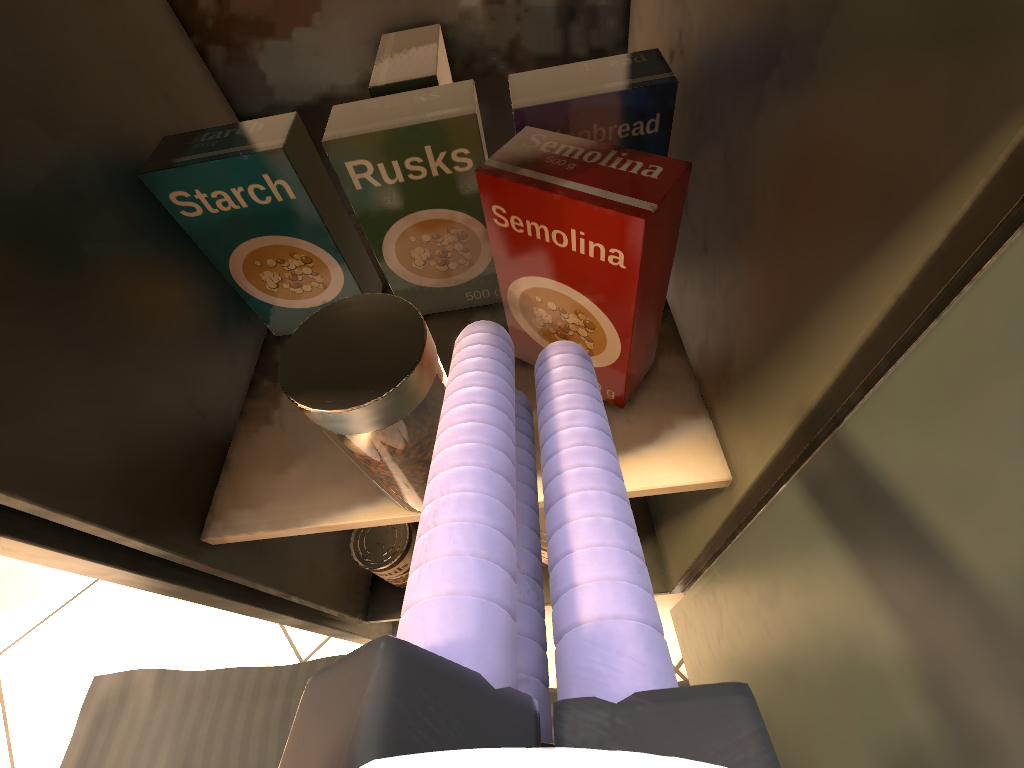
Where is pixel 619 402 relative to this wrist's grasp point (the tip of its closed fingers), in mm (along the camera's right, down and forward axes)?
(84, 21, 225)

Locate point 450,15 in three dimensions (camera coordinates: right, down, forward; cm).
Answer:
(-5.7, -34.0, 42.2)

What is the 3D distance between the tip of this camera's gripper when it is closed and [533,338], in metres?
0.234

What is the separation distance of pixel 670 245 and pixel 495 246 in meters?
0.113

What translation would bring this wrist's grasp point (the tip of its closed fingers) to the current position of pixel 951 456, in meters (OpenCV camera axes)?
(0.135, 0.029, 0.001)

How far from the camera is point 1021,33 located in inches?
4.34

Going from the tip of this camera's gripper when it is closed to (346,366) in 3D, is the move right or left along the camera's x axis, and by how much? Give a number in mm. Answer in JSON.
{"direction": "left", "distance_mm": 87}

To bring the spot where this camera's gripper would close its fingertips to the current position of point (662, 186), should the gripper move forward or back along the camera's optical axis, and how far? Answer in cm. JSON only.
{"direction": "forward", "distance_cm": 9.7}

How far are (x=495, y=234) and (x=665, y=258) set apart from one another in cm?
11.0

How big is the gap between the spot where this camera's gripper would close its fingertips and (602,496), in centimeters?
6.5

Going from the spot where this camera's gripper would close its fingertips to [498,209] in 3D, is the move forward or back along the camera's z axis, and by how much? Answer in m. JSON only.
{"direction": "forward", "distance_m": 0.142}

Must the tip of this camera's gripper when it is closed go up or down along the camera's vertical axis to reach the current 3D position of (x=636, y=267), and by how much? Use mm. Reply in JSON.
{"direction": "up", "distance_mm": 57}

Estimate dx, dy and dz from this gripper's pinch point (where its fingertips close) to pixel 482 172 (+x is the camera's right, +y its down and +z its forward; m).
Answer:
(-0.019, -0.118, 0.128)

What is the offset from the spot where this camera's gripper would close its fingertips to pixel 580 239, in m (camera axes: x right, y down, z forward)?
(0.037, -0.076, 0.119)

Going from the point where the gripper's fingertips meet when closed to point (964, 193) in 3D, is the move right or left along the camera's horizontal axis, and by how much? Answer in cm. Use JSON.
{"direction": "right", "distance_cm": 12.6}

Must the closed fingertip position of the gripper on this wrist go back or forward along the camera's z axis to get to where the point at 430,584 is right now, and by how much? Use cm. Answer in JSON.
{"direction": "back", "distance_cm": 7.8}

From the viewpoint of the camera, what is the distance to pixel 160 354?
1.131 feet

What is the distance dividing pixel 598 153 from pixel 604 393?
0.178 m

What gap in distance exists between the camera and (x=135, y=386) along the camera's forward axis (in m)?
0.320

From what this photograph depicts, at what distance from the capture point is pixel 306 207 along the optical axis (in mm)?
359
